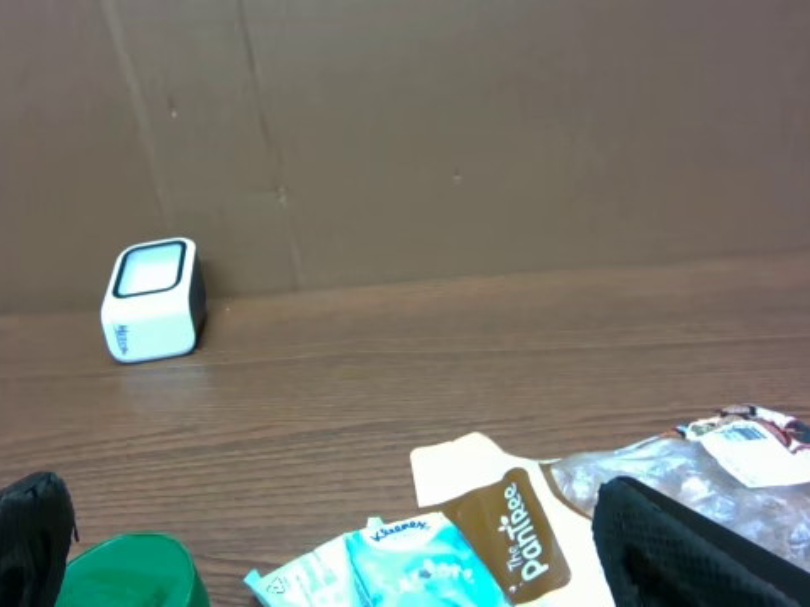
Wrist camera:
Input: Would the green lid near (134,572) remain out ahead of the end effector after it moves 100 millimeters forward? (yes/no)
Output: no
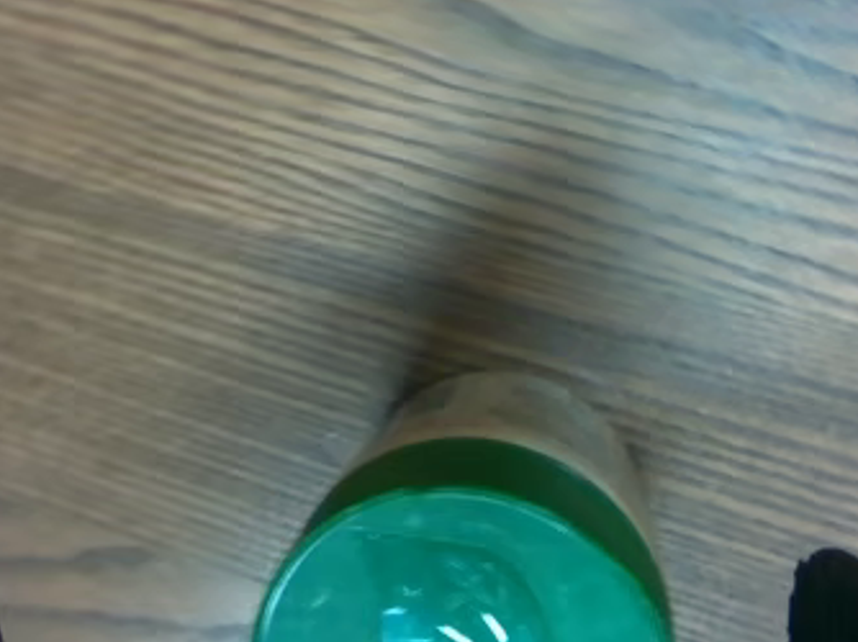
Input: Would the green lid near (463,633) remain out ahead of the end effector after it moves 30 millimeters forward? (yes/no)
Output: no
